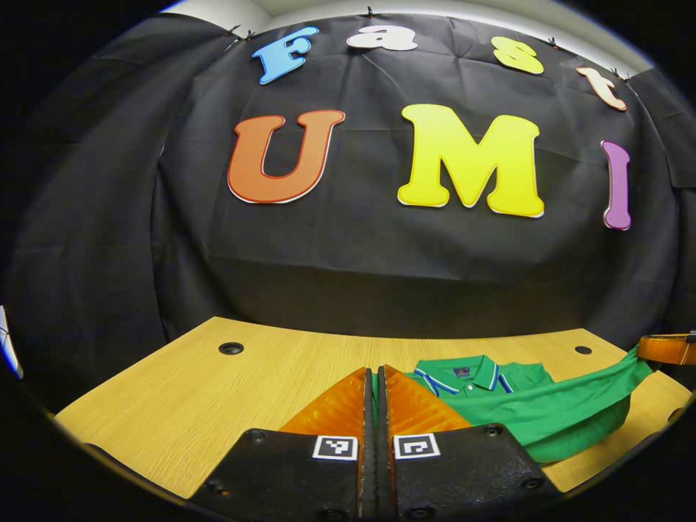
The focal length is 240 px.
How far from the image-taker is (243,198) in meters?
0.498

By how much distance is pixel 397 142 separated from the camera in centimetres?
43.3

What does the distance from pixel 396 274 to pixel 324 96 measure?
0.527m

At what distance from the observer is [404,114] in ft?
1.362

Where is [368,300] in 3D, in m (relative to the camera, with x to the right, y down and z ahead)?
(0.044, 0.098, 0.500)

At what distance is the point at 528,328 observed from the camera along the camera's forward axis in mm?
446

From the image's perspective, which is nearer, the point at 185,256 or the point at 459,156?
the point at 459,156

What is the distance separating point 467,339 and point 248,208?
635 mm

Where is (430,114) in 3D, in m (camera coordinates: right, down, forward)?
(0.169, -0.379, 0.404)

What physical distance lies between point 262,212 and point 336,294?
271mm

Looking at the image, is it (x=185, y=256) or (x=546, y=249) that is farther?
(x=185, y=256)

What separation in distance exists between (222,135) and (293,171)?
288mm

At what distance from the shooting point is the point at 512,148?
380 mm

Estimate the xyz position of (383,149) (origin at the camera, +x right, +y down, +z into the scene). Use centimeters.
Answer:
(6.8, -27.0, 44.0)

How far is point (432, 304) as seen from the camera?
0.477 m

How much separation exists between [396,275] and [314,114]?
0.470 meters

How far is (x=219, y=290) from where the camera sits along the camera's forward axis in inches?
23.12

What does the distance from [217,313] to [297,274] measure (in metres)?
0.325

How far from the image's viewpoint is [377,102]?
42.3cm

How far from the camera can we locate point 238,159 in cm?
48.6
